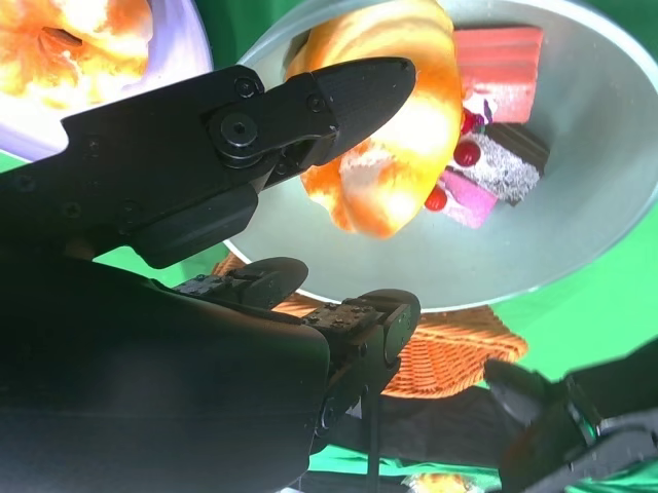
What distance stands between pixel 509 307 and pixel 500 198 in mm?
261

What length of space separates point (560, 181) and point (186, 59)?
0.22 metres

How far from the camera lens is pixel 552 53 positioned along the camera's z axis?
19.3 centimetres

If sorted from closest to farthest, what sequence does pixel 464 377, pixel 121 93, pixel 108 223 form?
pixel 108 223, pixel 121 93, pixel 464 377

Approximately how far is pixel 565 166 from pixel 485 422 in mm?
868

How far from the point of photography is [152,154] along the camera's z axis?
0.07 meters

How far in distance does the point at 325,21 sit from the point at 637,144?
148 millimetres

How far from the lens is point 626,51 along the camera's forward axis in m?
0.12

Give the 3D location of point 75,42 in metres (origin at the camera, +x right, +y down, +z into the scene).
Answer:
(-0.136, -0.107, 0.207)

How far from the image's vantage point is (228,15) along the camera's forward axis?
0.20m

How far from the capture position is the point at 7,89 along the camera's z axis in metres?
0.21

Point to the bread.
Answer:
(396, 123)

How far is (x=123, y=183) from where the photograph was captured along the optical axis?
2.69 inches

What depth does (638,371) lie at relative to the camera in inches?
6.69

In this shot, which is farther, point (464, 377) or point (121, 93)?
point (464, 377)

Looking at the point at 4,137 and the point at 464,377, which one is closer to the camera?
the point at 4,137

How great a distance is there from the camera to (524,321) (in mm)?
472

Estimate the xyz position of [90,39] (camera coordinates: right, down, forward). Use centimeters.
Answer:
(-12.2, -10.3, 19.7)
